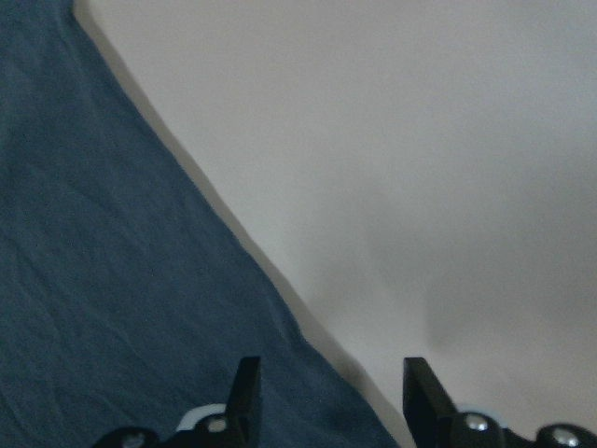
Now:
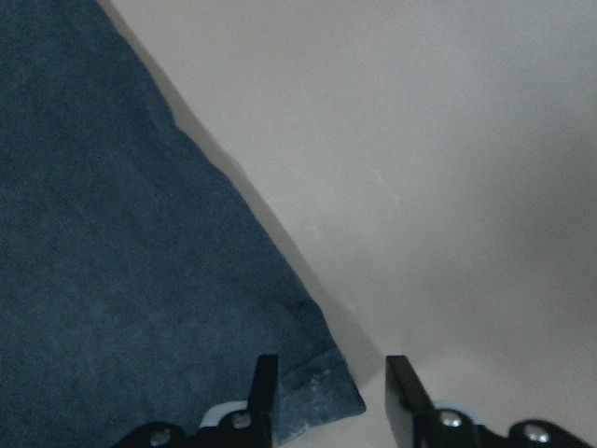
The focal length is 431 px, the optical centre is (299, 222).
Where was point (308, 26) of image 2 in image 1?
[435, 227]
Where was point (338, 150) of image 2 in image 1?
[480, 362]
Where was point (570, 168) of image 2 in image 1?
out of view
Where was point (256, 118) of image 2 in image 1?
[388, 329]
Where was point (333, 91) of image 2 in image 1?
[468, 297]
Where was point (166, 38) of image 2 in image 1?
[288, 247]
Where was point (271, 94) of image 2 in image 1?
[402, 303]
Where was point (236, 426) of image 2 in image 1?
on the gripper
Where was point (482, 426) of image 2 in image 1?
on the gripper
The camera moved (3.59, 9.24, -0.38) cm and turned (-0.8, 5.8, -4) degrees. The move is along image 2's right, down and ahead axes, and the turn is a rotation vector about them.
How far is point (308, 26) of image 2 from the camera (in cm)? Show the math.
In image 1: (435, 227)
Lens distortion: small
With the camera's turn undone = (435, 227) rotated by (0.8, -5.8, 4) degrees = (388, 229)
Disparity in y = 229 − 26 = 203 px
Pixels from centre = 229 − 222 = 7 px
Depth = (focal length × move down − pixels from centre × move ahead) / disparity = (431 × 9.24 − 7 × (-0.38)) / 203 = (3982.44 − (-2.66)) / 203 = 3985.1 / 203 = 19.6 cm
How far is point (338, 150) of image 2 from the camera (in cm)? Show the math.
In image 1: (480, 362)
Lens distortion: small
With the camera's turn undone = (480, 362) rotated by (0.8, -5.8, 4) degrees = (421, 361)
Disparity in y = 361 − 150 = 211 px
Pixels from centre = 361 − 222 = 139 px
Depth = (focal length × move down − pixels from centre × move ahead) / disparity = (431 × 9.24 − 139 × (-0.38)) / 211 = (3982.44 − (-52.82)) / 211 = 4035.26 / 211 = 19.1 cm
